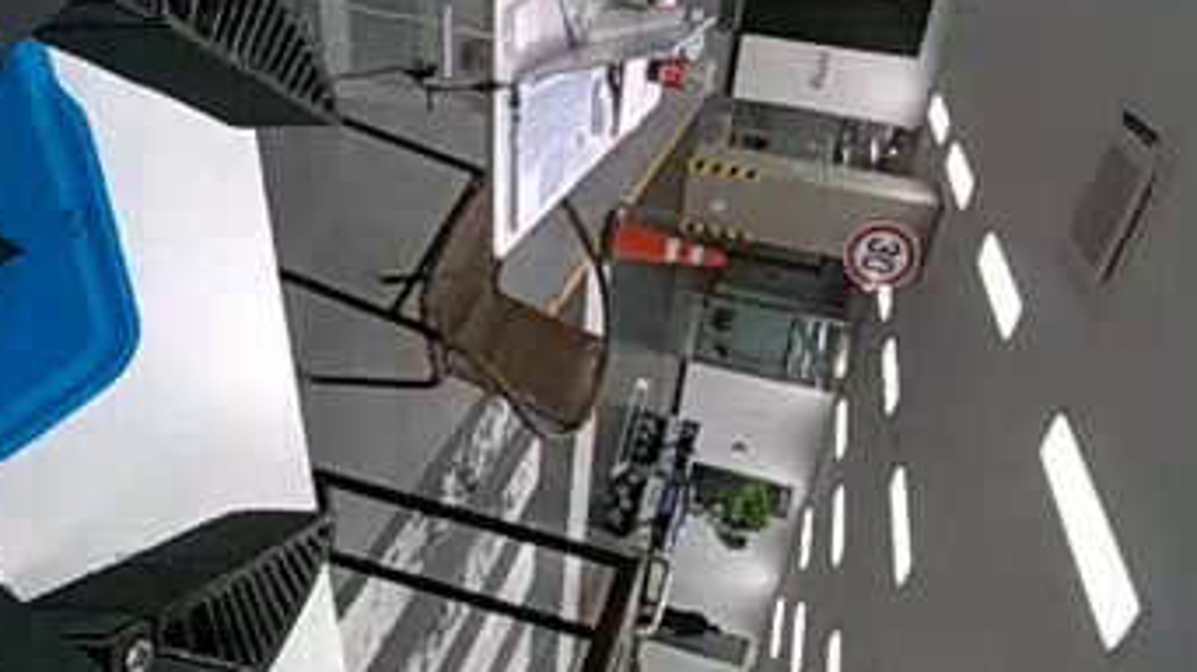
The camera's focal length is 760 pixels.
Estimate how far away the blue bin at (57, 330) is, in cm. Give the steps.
Actual size ≈ 14.0 cm
Edge pixels: (54, 75), (54, 425)
Size in pixels = 425 − 75 = 350 px
Depth = focal length × actual size / size in pixels = 760 × 14.0 / 350 = 30.4 cm
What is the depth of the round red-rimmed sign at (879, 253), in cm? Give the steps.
Actual size ≈ 45.7 cm
Edge pixels: (845, 253), (918, 253)
Size in pixels = 918 − 845 = 73 px
Depth = focal length × actual size / size in pixels = 760 × 45.7 / 73 = 475.8 cm
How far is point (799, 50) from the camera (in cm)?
942.3
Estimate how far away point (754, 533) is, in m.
9.393
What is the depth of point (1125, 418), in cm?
330.1
